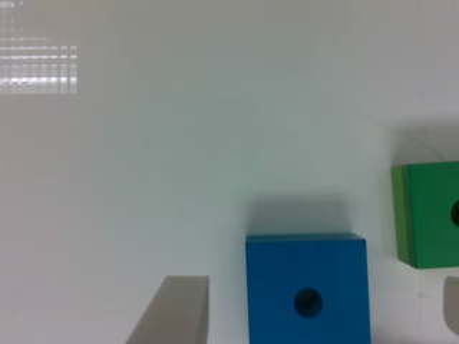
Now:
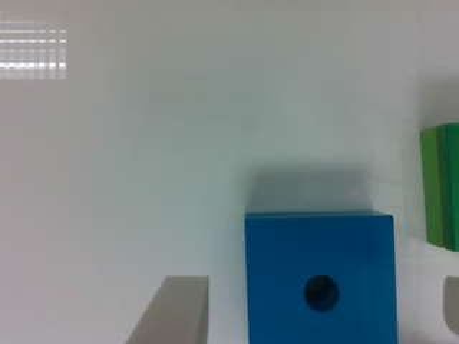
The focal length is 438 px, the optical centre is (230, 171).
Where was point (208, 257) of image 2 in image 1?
[216, 272]
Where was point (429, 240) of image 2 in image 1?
[399, 257]
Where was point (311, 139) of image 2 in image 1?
[301, 174]
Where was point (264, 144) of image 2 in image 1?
[262, 178]
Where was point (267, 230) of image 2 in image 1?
[263, 251]
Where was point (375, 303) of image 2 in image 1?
[351, 310]
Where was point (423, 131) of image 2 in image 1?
[393, 167]
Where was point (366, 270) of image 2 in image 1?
[344, 283]
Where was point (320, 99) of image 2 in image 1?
[308, 141]
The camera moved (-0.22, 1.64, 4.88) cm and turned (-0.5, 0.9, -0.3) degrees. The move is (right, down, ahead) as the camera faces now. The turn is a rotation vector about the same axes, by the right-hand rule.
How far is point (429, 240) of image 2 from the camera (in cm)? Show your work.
In image 1: (399, 257)
Lens distortion: small
With the camera's turn undone = (399, 257) rotated by (0.5, -0.9, 0.3) degrees = (390, 253)
Disparity in x = 390 - 429 = -39 px
Pixels from centre = 390 - 230 = 160 px
Depth = (focal length * move right - pixels from centre * move ahead) / disparity = (438 * (-0.22) - 160 * 4.88) / (-39) = (-96.36 - 780.8) / (-39) = -877.16 / (-39) = 22.5 cm
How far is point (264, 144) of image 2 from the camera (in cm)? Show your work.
In image 1: (262, 178)
Lens distortion: small
With the camera's turn undone = (262, 178) rotated by (0.5, -0.9, 0.3) degrees = (255, 174)
Disparity in y = 174 - 144 = 30 px
Pixels from centre = 174 - 171 = 3 px
Depth = (focal length * move down - pixels from centre * move ahead) / disparity = (438 * 1.64 - 3 * 4.88) / 30 = (718.32 - 14.64) / 30 = 703.68 / 30 = 23.5 cm
